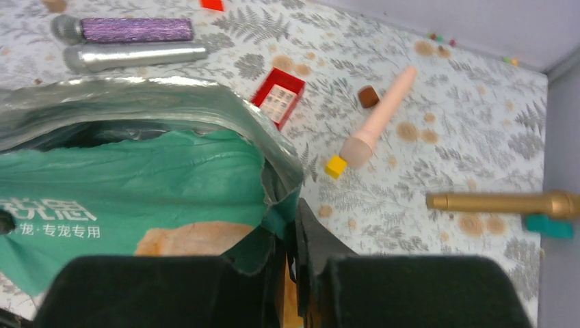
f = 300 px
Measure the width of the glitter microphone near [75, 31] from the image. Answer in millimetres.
42

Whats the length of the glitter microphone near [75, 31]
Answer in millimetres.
239

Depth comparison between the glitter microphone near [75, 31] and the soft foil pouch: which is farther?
glitter microphone

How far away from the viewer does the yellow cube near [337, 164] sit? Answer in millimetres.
465

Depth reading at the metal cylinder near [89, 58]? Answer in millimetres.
497

